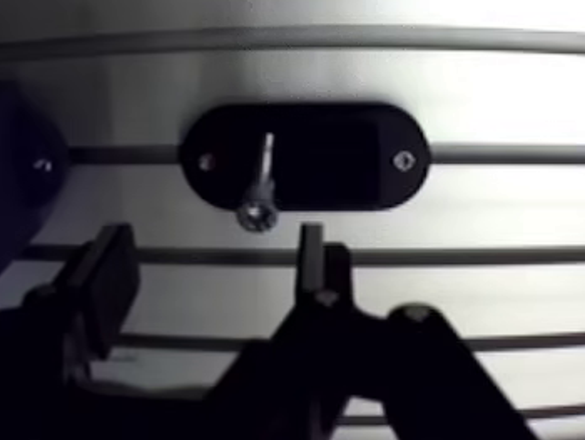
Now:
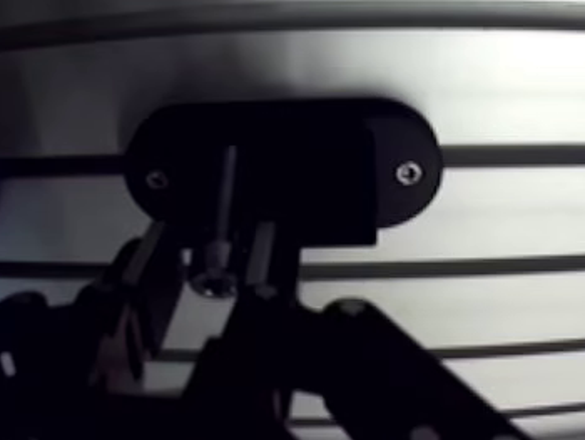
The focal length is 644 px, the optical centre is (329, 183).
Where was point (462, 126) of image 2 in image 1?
[446, 128]
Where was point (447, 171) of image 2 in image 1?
[433, 166]
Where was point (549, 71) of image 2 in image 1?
[510, 84]
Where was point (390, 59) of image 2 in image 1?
[390, 73]
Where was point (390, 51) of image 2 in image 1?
[390, 66]
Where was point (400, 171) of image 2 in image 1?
[397, 159]
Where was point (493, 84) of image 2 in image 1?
[468, 94]
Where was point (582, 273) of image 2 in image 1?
[550, 267]
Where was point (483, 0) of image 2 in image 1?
[459, 31]
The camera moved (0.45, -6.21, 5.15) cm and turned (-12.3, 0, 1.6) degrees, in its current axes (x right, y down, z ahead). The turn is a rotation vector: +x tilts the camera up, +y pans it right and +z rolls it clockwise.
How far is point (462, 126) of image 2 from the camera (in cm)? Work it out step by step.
Same point in image 1: (446, 128)
Lens distortion: small
Corrected for the turn = (446, 128) rotated by (12.3, 0, -1.6) degrees = (447, -20)
Parallax in y = -20 - 126 = -146 px
Pixels from centre = -20 - 183 = -203 px
Depth = (focal length × move down - pixels from centre × move ahead) / parallax = (644 × (-6.21) - (-203) × 5.15) / (-146) = (-3999.24 - (-1045.45)) / (-146) = -2953.79 / (-146) = 20.2 cm
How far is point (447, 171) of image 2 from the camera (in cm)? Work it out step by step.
Same point in image 1: (433, 166)
Lens distortion: small
Corrected for the turn = (433, 166) rotated by (12.3, 0, -1.6) degrees = (434, 22)
Parallax in y = 22 - 171 = -149 px
Pixels from centre = 22 - 183 = -161 px
Depth = (focal length × move down - pixels from centre × move ahead) / parallax = (644 × (-6.21) - (-161) × 5.15) / (-149) = (-3999.24 - (-829.15)) / (-149) = -3170.09 / (-149) = 21.3 cm
